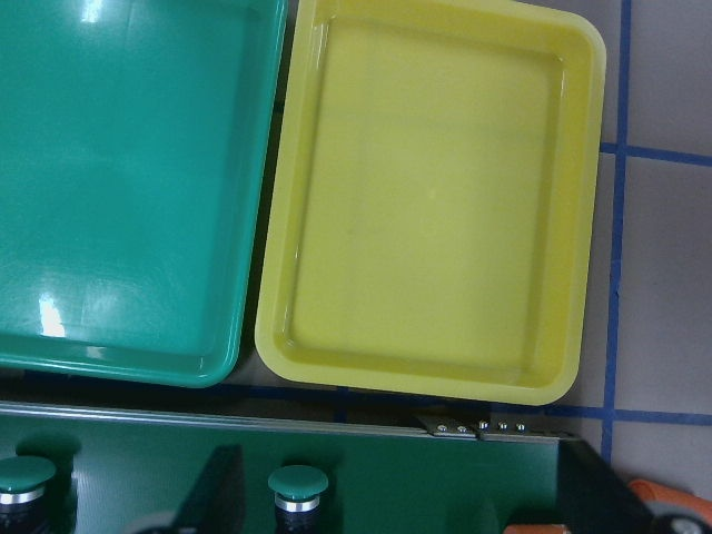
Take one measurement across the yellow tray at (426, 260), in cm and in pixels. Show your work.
Physical size ≈ 26.2 cm
Edges: (276, 177), (592, 210)
Size in pixels = √((592 - 276)² + (210 - 177)²) = 318 px
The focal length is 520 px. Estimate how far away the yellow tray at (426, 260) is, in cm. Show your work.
Distance = focal length · physical size / size in pixels = 520 · 26.2 / 318 = 42.8 cm
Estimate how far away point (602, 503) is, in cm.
11.7
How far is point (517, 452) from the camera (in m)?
0.373
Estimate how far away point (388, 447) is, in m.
0.364
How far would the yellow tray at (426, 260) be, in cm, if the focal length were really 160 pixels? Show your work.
Distance = focal length · physical size / size in pixels = 160 · 26.2 / 318 = 13.2 cm
